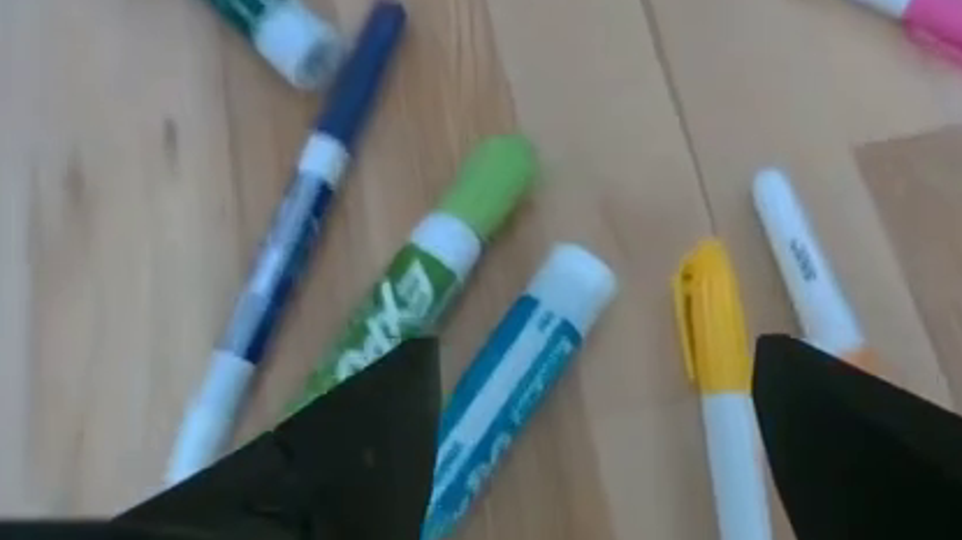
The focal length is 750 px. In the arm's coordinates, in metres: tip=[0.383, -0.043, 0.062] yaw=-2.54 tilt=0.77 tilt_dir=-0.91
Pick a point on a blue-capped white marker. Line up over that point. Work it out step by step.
Blue-capped white marker: pixel (518, 365)
Spot straight below the gripper: (598, 448)
Offset right in the picture ~ -0.017 m
Offset up in the picture ~ 0.015 m
Picture right, in the arm's axes = (cos(yaw), sin(yaw)) = (cos(-2.54), sin(-2.54)) = (-0.824, -0.566)
Picture up, in the arm's axes = (-sin(yaw), cos(yaw)) = (0.566, -0.824)
Move = offset right * picture right + offset up * picture up = -0.017 * (-0.824, -0.566) + 0.015 * (0.566, -0.824) = (0.022, -0.003) m
New position = tip + move = (0.383, -0.043) + (0.022, -0.003) = (0.405, -0.046) m
Length of the move = sqrt(0.022**2 + (-0.003)**2) = 0.022 m
Lined up before moving (within 0.02 m)? 0.022 >= 0.02, so no
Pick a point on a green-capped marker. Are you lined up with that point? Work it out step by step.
Green-capped marker: pixel (409, 297)
Spot straight below the gripper: (598, 448)
Offset right in the picture ~ -0.042 m
Offset up in the picture ~ 0.031 m
Picture right, in the arm's axes = (cos(yaw), sin(yaw)) = (cos(-2.54), sin(-2.54)) = (-0.824, -0.566)
Picture up, in the arm's axes = (-sin(yaw), cos(yaw)) = (0.566, -0.824)
Move = offset right * picture right + offset up * picture up = -0.042 * (-0.824, -0.566) + 0.031 * (0.566, -0.824) = (0.052, -0.002) m
New position = tip + move = (0.383, -0.043) + (0.052, -0.002) = (0.435, -0.045) m
Length of the move = sqrt(0.052**2 + (-0.002)**2) = 0.052 m
Lined up (within 0.02 m)? 0.052 >= 0.02, so no
